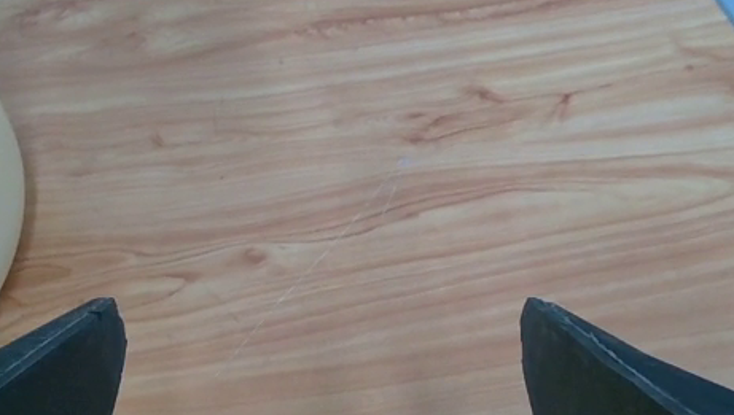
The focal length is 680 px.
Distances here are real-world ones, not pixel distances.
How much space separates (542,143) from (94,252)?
20.8 cm

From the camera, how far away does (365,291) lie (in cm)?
28.0

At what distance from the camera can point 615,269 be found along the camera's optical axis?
0.29 metres

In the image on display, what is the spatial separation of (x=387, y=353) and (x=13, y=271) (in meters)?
0.17

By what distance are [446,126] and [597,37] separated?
10.1 cm

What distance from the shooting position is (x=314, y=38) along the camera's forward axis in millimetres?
365

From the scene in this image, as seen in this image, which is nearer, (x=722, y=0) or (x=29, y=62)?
(x=29, y=62)

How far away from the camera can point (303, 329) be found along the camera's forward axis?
270 mm

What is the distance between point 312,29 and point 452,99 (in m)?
0.09

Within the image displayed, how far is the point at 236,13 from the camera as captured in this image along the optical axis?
0.38 metres

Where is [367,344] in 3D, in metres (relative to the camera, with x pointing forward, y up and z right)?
(0.267, -0.054, 0.000)

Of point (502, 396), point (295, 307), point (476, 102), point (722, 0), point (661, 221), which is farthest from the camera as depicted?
point (722, 0)

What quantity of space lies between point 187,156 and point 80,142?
0.06m

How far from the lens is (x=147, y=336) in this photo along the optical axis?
0.880 ft

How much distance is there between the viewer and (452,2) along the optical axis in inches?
14.97

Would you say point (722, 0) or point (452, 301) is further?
point (722, 0)

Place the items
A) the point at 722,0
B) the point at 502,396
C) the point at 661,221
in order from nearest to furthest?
the point at 502,396, the point at 661,221, the point at 722,0

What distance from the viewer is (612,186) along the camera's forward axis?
1.019 ft

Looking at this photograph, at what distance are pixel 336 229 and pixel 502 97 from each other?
11.0 centimetres

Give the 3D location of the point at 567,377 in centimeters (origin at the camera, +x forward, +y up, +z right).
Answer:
(12.2, -3.0, 3.5)

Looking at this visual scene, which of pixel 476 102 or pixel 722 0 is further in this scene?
pixel 722 0

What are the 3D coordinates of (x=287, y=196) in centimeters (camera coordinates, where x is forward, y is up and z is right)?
(30.7, 0.5, -3.6)

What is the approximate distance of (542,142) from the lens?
1.066 ft
